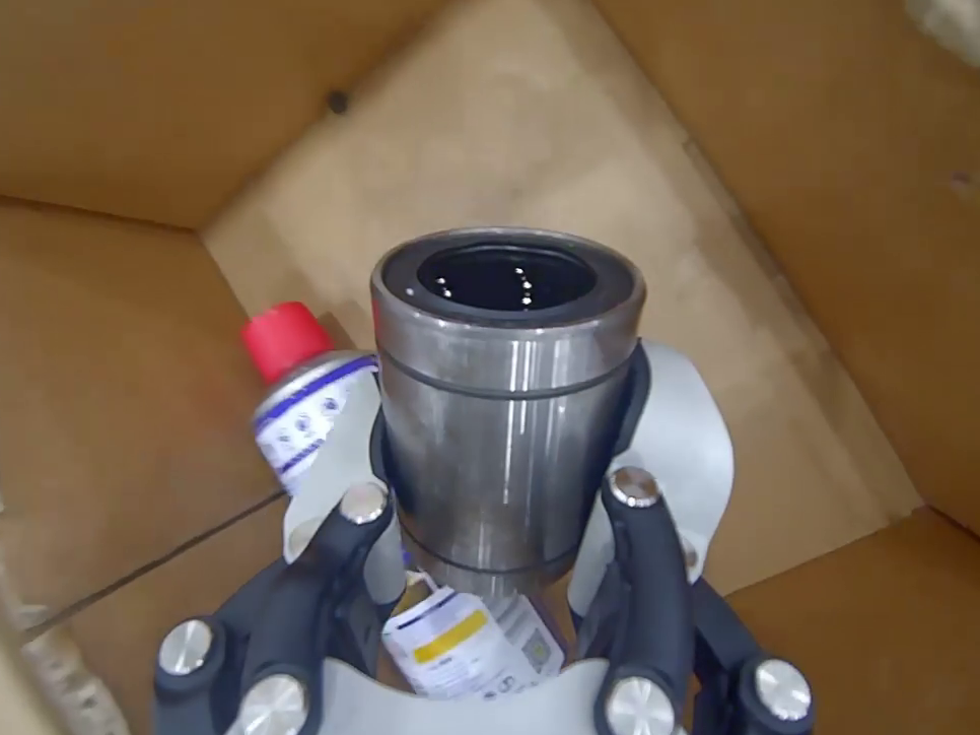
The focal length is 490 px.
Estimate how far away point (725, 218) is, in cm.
19.3
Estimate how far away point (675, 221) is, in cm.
19.8
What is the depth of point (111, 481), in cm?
15.2
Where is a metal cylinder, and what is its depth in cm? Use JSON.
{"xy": [508, 408], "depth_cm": 8.4}
